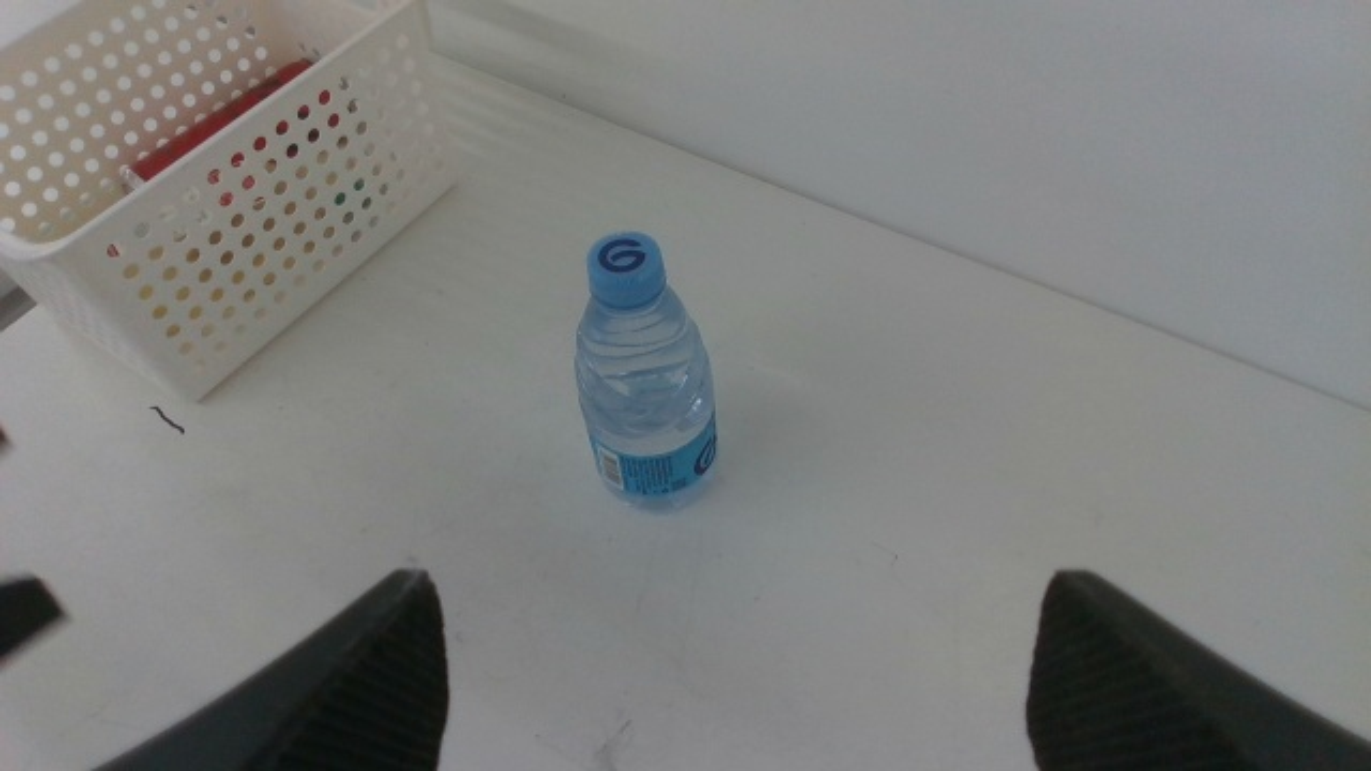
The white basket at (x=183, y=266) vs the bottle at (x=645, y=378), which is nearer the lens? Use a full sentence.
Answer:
Depth-wise, of the white basket at (x=183, y=266) and the bottle at (x=645, y=378), the nearer is the bottle.
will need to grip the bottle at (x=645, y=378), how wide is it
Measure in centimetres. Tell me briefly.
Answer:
In reality, the bottle at (x=645, y=378) is 6.0 cm wide.
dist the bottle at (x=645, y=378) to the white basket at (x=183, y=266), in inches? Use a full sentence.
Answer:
The direct distance between the bottle at (x=645, y=378) and the white basket at (x=183, y=266) works out to 10.4 in.
